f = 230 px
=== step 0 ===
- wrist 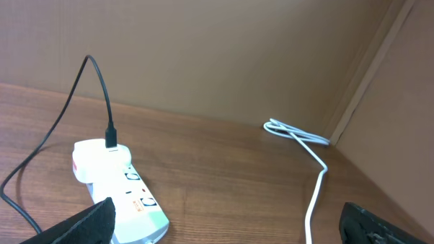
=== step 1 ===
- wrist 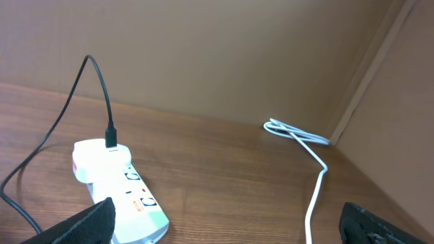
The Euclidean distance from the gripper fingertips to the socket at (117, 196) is 0.248 meters.
